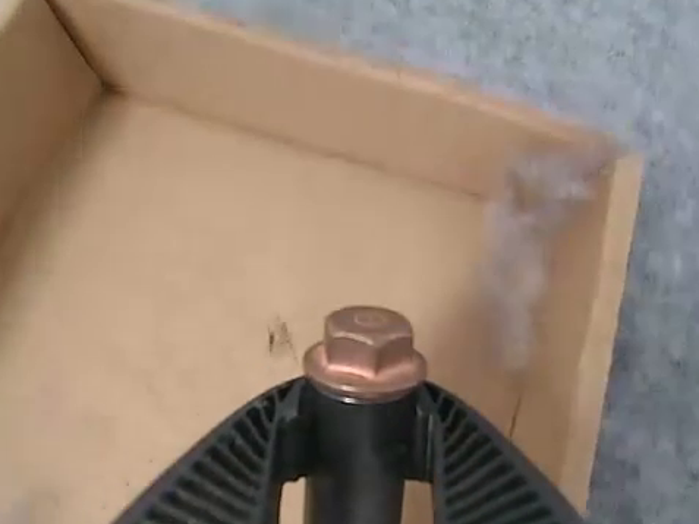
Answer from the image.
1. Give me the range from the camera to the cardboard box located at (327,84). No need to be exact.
0.16 m.
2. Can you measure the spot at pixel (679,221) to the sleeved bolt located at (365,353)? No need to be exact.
Somewhere around 0.12 m.
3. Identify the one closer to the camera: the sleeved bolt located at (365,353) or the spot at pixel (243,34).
The sleeved bolt located at (365,353) is nearer.
